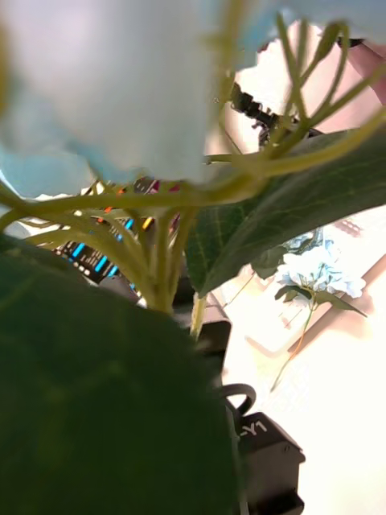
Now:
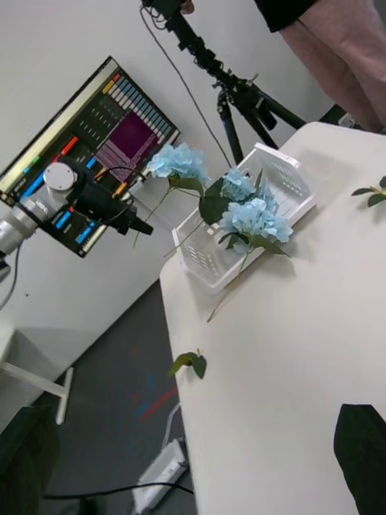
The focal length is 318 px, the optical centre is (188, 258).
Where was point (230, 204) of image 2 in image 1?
[285, 256]
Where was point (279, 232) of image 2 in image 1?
[349, 286]
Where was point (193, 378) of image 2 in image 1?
hidden
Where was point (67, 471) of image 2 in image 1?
out of view
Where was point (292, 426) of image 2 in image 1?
out of view
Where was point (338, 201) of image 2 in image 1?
out of view
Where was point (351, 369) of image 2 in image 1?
out of view
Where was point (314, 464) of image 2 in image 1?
out of view
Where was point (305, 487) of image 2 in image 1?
out of view
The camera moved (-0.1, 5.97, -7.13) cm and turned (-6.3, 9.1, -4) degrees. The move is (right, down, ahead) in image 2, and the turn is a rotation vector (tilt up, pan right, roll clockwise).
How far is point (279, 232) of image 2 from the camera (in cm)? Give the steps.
Same point in image 1: (349, 286)
Lens distortion: small
Corrected for the turn = (349, 286) rotated by (6.3, -9.1, 4) degrees = (288, 259)
Disparity in y = 259 - 232 = 27 px
Pixels from centre = 259 - 258 = 1 px
Depth = (focal length * move down - pixels from centre * move ahead) / disparity = (318 * 5.97 - 1 * (-7.13)) / 27 = (1898.46 - (-7.13)) / 27 = 1905.59 / 27 = 70.6 cm
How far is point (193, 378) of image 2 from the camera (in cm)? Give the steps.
Same point in image 1: hidden, so can't triangulate
Depth ~ 71.5 cm
